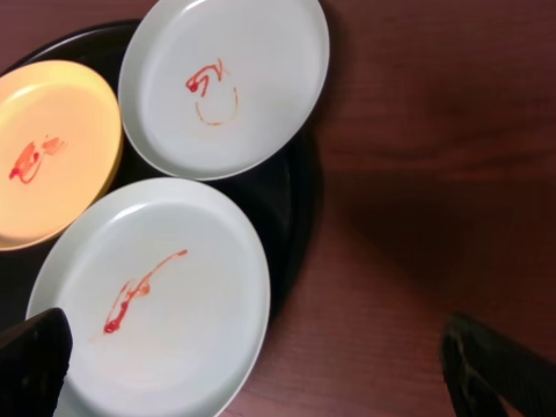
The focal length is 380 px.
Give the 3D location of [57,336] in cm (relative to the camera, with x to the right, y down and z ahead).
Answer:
(-5.3, 3.1, 8.7)

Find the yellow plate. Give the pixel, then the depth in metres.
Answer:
[29,156], 0.331 metres

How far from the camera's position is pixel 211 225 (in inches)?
10.96

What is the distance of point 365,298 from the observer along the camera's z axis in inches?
10.45

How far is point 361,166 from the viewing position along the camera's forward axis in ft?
0.970

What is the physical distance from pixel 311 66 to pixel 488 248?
0.179m

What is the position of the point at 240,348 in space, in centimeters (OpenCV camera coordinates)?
(-2.5, 9.1, 24.5)

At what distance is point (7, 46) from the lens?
1.276 feet

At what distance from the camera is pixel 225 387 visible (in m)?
0.237

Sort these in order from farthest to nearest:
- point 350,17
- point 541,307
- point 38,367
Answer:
point 350,17
point 541,307
point 38,367

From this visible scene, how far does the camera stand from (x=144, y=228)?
288 mm

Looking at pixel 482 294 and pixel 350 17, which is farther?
pixel 350 17

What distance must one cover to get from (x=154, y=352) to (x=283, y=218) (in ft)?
0.438

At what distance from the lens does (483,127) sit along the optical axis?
0.963 ft

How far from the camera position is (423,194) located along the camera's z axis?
0.929ft

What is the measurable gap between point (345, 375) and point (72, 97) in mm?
335

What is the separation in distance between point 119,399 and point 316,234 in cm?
18.0

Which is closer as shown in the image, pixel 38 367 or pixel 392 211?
pixel 38 367
